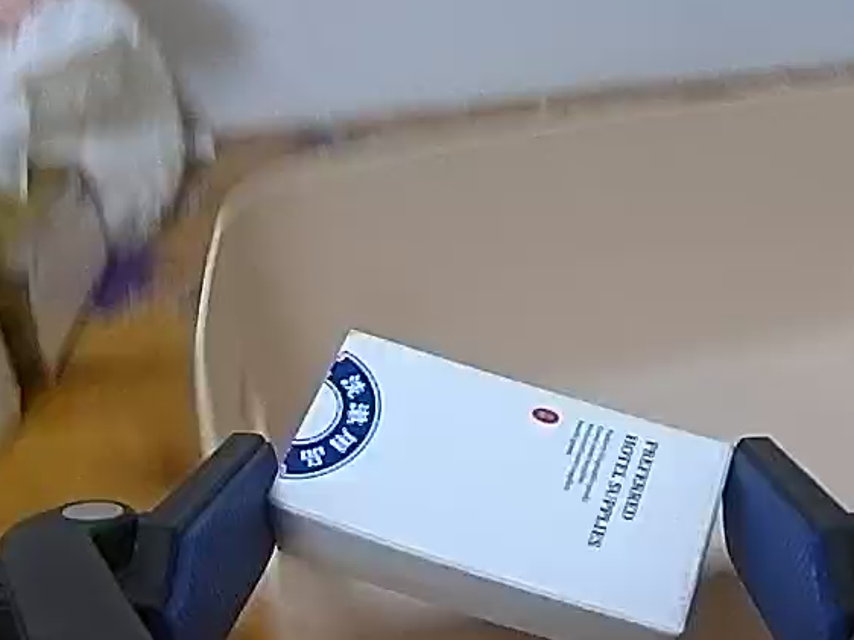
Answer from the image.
1. How far does the camera sit from the beige plastic bin @ (827, 269)? I need it in centimetres.
43.6 centimetres, roughly.
2. How far does the camera sit from the white box @ (465, 488)? I need it in centimetres.
14.1 centimetres, roughly.
3. How far does the camera sit from the white plush lamb @ (26, 64)? I need it in centimetres.
49.7 centimetres, roughly.
